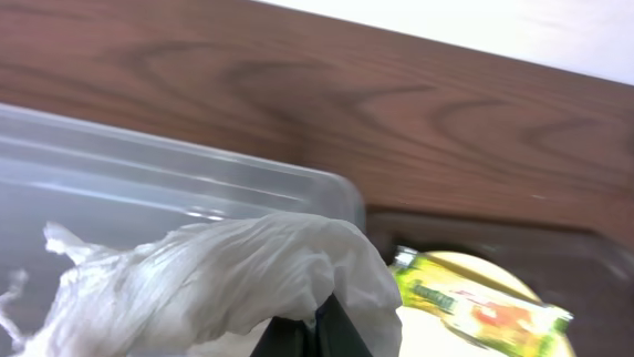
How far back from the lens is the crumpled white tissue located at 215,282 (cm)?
8.1 cm
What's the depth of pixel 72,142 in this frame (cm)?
26.5 cm
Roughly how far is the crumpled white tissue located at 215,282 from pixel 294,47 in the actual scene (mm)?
306 mm
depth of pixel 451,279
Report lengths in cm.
26.5 cm
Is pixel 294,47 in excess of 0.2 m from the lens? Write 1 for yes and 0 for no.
1
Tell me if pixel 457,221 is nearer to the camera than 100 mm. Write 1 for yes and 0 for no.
0
